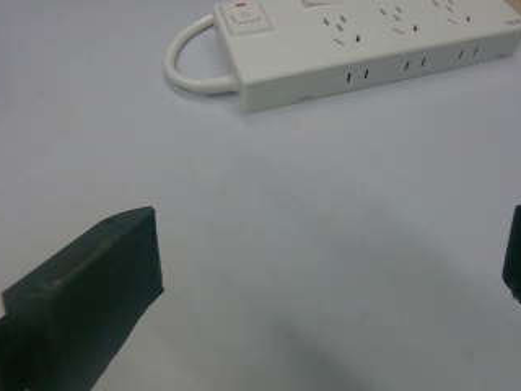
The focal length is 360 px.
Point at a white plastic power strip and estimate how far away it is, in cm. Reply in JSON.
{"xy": [313, 49], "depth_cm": 22.3}
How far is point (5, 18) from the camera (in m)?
0.264
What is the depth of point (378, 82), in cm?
24.1
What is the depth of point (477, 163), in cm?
21.3
